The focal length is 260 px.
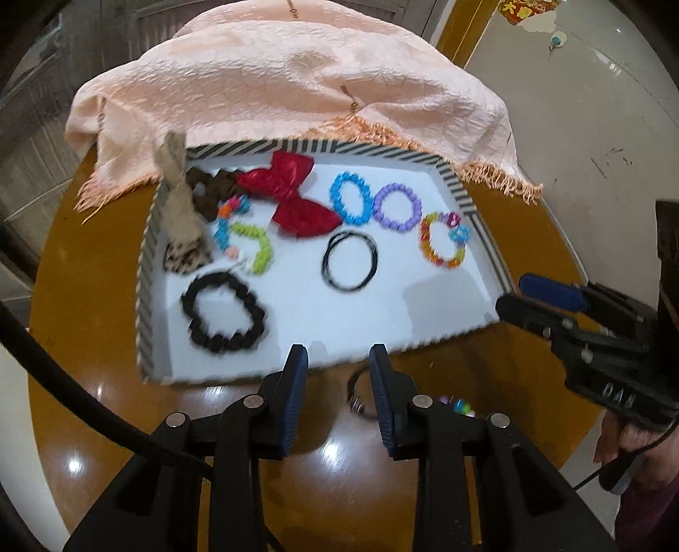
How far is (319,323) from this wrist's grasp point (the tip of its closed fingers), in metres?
0.075

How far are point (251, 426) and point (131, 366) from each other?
0.540ft

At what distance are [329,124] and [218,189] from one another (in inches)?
8.22

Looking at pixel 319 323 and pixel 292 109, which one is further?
pixel 292 109

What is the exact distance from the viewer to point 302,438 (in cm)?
16.4

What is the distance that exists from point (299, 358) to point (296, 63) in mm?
355

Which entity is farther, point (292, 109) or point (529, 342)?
point (292, 109)

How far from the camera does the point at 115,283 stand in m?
0.174

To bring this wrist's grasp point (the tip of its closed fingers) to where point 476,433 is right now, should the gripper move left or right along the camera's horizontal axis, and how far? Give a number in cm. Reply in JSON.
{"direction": "right", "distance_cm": 4.4}

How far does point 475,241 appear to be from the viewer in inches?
10.67

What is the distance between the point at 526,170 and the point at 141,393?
739mm

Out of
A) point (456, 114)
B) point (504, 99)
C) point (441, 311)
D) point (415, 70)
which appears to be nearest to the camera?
point (441, 311)

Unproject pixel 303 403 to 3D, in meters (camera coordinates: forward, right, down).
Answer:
(0.177, -0.027, 0.086)

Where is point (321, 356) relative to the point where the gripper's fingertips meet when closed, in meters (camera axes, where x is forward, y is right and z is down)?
(0.062, -0.014, 0.019)

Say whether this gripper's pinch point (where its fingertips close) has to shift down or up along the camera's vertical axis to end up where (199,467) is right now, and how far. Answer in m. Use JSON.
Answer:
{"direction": "down", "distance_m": 0.020}

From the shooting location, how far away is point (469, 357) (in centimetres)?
22.2

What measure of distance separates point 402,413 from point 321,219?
189mm

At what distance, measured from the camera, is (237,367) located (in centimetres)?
17.4

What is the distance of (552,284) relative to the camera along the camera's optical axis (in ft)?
0.470

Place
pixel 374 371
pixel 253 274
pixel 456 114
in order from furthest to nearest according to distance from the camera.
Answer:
pixel 456 114 > pixel 253 274 > pixel 374 371

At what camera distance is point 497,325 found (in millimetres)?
247

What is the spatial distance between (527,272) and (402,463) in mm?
301

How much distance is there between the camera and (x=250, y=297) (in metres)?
0.190

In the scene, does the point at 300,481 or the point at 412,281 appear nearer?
the point at 300,481

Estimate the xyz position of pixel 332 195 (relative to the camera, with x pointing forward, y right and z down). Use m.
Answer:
(0.258, -0.007, -0.092)

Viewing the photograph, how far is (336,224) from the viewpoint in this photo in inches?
9.43

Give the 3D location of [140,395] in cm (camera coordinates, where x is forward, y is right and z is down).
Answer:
(14.5, -15.5, 8.6)
